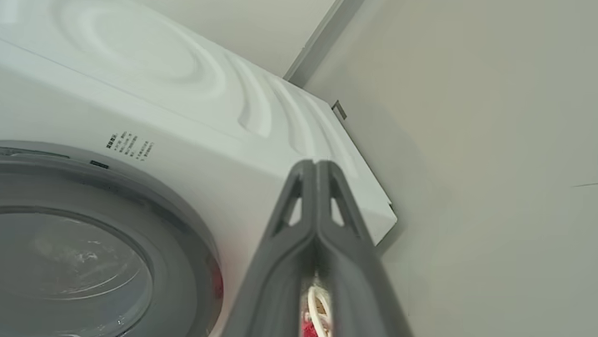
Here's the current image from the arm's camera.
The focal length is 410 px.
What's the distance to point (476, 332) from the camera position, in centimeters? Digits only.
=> 51.3
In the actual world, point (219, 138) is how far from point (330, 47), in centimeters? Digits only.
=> 73.4
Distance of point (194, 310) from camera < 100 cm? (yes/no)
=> yes
